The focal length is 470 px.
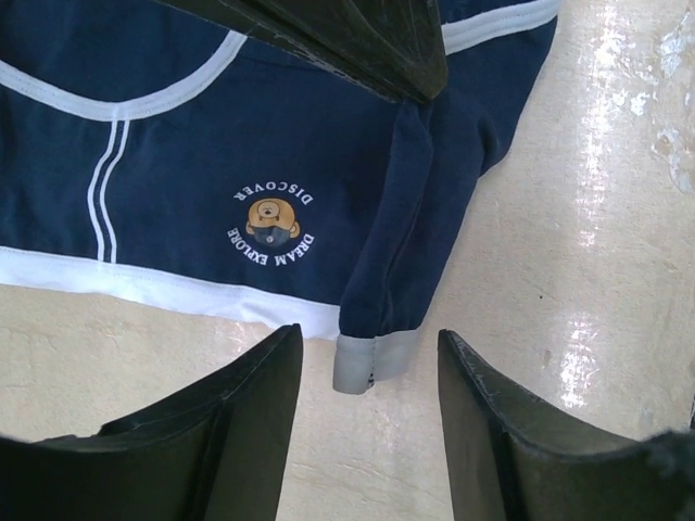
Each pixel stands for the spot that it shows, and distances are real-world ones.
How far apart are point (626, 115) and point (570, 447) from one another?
0.17m

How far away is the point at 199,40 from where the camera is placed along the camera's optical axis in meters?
0.21

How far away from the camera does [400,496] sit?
0.687ft

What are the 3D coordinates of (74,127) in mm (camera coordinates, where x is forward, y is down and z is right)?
(222, -60, -122)

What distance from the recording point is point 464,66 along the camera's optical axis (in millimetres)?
170

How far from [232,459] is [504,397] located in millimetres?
51

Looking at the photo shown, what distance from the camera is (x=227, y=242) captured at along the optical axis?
0.697 ft

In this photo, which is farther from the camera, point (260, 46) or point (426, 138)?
point (260, 46)

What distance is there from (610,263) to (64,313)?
0.25 metres

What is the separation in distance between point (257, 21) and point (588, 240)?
15.9 centimetres

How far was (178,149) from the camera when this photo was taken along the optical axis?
0.702 feet

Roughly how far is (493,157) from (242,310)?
127mm

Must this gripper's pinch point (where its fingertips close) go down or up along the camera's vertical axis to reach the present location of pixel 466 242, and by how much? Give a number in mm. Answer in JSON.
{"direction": "up", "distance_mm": 33}

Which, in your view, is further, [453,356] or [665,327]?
[665,327]

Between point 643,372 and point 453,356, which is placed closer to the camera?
point 453,356

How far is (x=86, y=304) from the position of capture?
0.23 metres

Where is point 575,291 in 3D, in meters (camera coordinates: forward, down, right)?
(0.190, 0.013, 0.097)

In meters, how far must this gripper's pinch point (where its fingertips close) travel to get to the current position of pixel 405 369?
0.06

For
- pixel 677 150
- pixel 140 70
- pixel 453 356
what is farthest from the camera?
pixel 140 70

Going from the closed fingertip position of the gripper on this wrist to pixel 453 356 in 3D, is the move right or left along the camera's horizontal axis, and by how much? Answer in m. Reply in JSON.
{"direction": "right", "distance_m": 0.019}

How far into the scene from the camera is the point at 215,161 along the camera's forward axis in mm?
211

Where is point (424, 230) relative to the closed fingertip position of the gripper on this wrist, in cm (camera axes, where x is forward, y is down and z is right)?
(1.8, -3.6, 2.0)

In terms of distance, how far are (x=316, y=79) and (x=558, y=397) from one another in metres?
0.17

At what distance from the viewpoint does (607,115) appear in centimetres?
18.4

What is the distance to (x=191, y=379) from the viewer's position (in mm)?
225

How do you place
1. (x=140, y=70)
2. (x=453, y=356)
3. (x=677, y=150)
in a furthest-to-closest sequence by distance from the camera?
(x=140, y=70) > (x=677, y=150) > (x=453, y=356)

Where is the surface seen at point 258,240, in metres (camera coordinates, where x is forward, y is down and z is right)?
(0.210, -0.009, -0.038)
